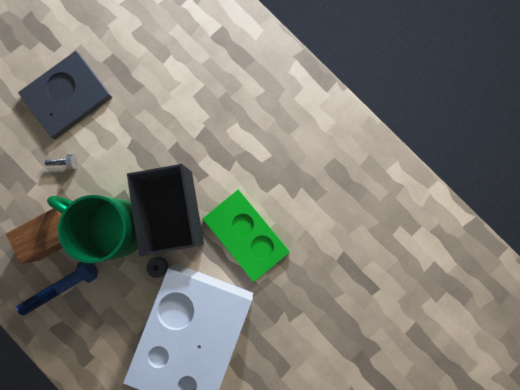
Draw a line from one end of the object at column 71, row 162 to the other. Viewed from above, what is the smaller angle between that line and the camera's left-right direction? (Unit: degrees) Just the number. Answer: 2
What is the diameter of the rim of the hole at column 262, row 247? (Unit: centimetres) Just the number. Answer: 3.0
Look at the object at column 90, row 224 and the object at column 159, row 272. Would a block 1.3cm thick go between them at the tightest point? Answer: Yep.
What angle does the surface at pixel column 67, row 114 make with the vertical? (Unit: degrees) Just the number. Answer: 90
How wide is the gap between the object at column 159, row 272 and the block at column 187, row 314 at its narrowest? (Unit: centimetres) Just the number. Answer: 0.8
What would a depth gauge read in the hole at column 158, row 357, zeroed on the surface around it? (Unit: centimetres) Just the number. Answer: 0.7
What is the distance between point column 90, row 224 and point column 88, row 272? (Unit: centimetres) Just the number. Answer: 6.2
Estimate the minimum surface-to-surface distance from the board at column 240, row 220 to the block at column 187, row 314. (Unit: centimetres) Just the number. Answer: 1.4
